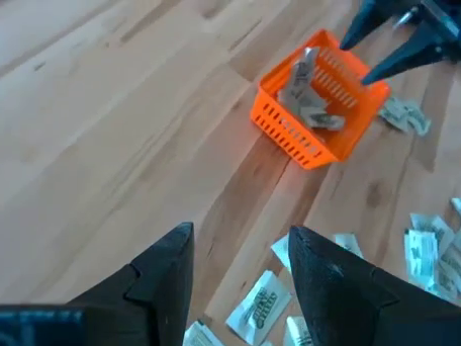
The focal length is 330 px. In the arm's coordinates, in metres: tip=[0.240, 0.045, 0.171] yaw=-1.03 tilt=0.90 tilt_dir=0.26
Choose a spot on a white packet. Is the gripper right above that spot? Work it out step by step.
White packet: at (251, 320)
Spot straight below the gripper: (156, 313)
Error right in the image ≈ 0.081 m
Error up in the image ≈ -0.002 m
Image right, in the arm's axes = (cos(yaw), sin(yaw)) = (cos(-1.03), sin(-1.03)) = (0.515, -0.857)
Image up, in the arm's axes = (-sin(yaw), cos(yaw)) = (0.857, 0.515)
Move = error right · image right + error up · image up = 0.081 · (0.515, -0.857) + (-0.002) · (0.857, 0.515) = (0.040, -0.070) m
Goal = tip + move = (0.240, 0.045) + (0.040, -0.070) = (0.280, -0.025) m
Length of the move = √(0.040² + (-0.070)²) = 0.081 m
Lined up (within 0.02 m)? 0.081 ≥ 0.02, so no
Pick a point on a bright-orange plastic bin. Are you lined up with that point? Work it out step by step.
Bright-orange plastic bin: at (320, 147)
Spot straight below the gripper: (156, 313)
Error right in the image ≈ 0.137 m
Error up in the image ≈ 0.150 m
Image right, in the arm's axes = (cos(yaw), sin(yaw)) = (cos(-1.03), sin(-1.03)) = (0.515, -0.857)
Image up, in the arm's axes = (-sin(yaw), cos(yaw)) = (0.857, 0.515)
Move = error right · image right + error up · image up = 0.137 · (0.515, -0.857) + 0.150 · (0.857, 0.515) = (0.199, -0.040) m
Goal = tip + move = (0.240, 0.045) + (0.199, -0.040) = (0.439, 0.005) m
Length of the move = √(0.199² + (-0.040)²) = 0.203 m
Lined up (within 0.02 m)? 0.203 ≥ 0.02, so no
